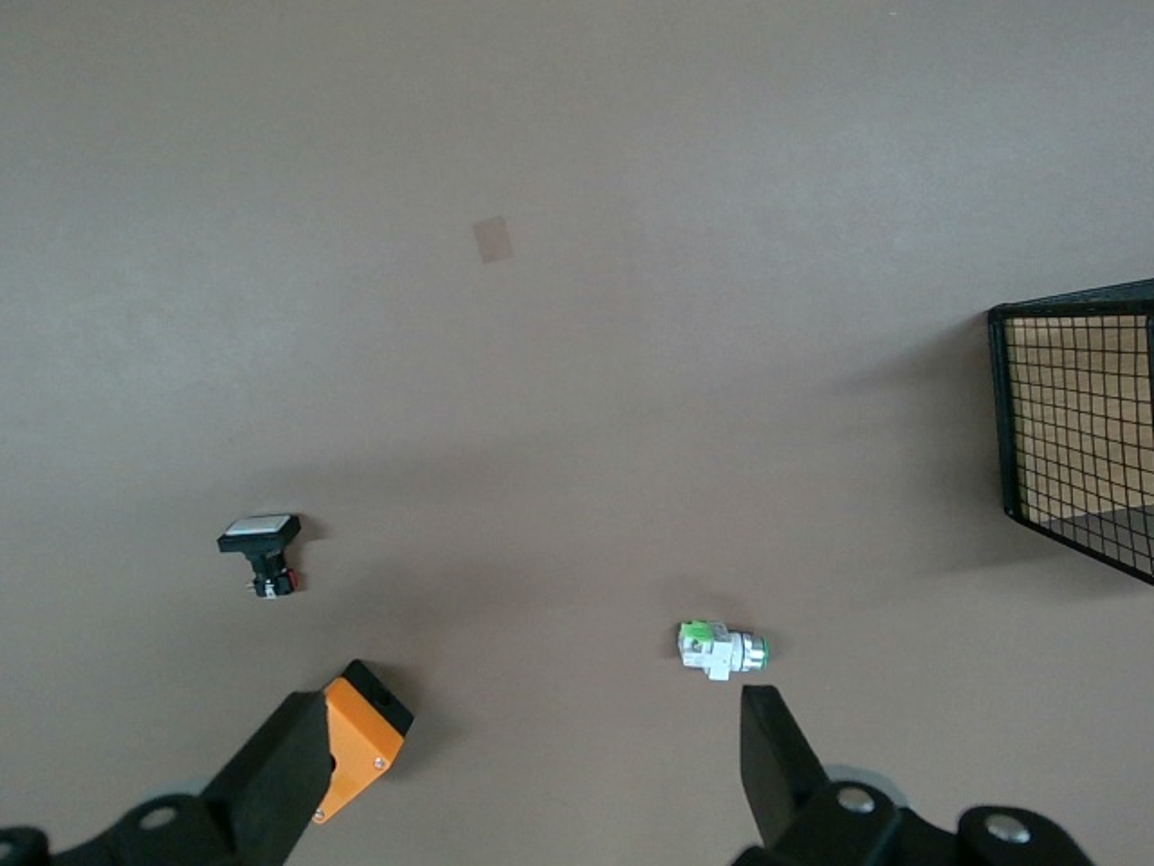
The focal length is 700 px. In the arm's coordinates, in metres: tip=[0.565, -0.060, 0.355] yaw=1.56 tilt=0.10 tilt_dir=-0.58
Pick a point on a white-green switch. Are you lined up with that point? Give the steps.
White-green switch: at (722, 648)
Going straight down, the gripper lands at: (594, 442)
Offset right in the image ≈ 0.092 m
Offset up in the image ≈ -0.146 m
Image right, in the arm's axes = (cos(yaw), sin(yaw)) = (cos(1.56), sin(1.56)) = (0.011, 1.000)
Image up, in the arm's axes = (-sin(yaw), cos(yaw)) = (-1.000, 0.011)
Move = offset right × image right + offset up × image up = 0.092 × (0.011, 1.000) + (-0.146) × (-1.000, 0.011) = (0.147, 0.090) m
New position = tip + move = (0.565, -0.060) + (0.147, 0.090) = (0.712, 0.030) m
Length of the move = √(0.147² + 0.090²) = 0.172 m
Lined up (within 0.02 m)? 0.172 ≥ 0.02, so no
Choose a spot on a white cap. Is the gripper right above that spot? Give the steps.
White cap: at (264, 545)
Going straight down, the gripper lands at: (594, 442)
Offset right in the image ≈ -0.242 m
Offset up in the image ≈ -0.069 m
Image right, in the arm's axes = (cos(yaw), sin(yaw)) = (cos(1.56), sin(1.56)) = (0.011, 1.000)
Image up, in the arm's axes = (-sin(yaw), cos(yaw)) = (-1.000, 0.011)
Move = offset right × image right + offset up × image up = -0.242 × (0.011, 1.000) + (-0.069) × (-1.000, 0.011) = (0.066, -0.243) m
New position = tip + move = (0.565, -0.060) + (0.066, -0.243) = (0.631, -0.303) m
Length of the move = √(0.066² + (-0.243)²) = 0.252 m
Lined up (within 0.02 m)? 0.252 ≥ 0.02, so no
